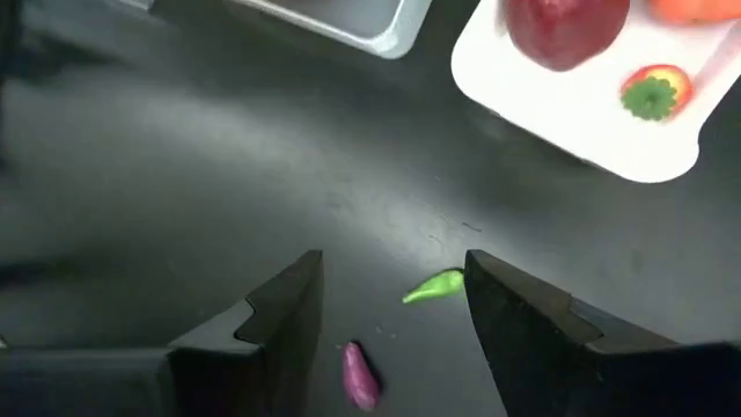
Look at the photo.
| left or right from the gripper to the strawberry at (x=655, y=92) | right |
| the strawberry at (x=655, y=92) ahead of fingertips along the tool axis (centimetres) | 14.4 |
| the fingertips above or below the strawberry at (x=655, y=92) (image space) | below |
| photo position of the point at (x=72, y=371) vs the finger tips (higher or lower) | lower |
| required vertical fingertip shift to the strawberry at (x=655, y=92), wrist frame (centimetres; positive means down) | -4.2 |
